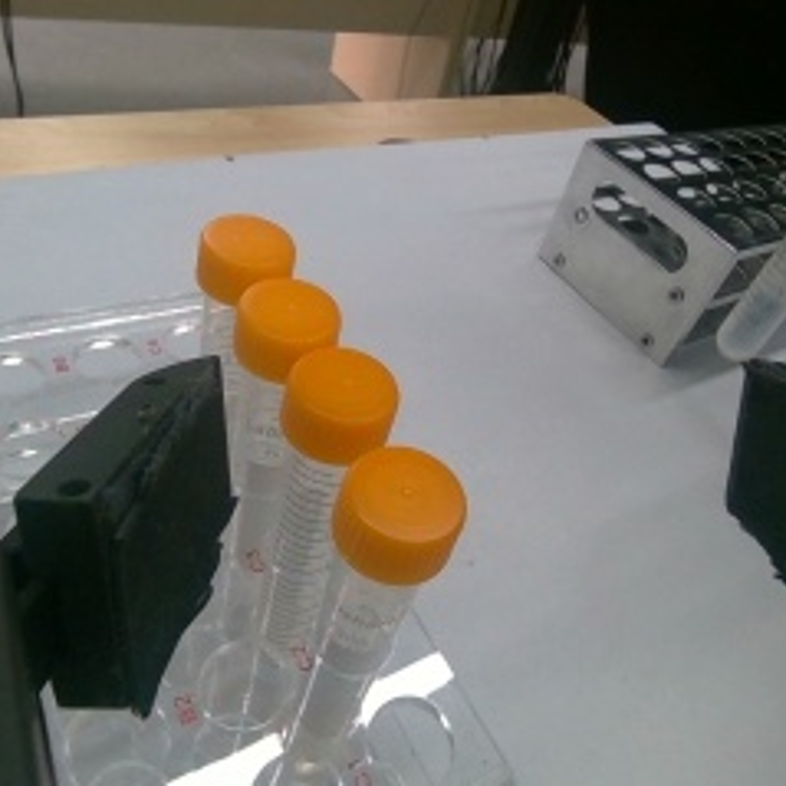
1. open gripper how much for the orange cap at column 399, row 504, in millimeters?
about 19 millimeters
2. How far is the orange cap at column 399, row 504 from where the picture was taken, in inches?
about 4.4 inches
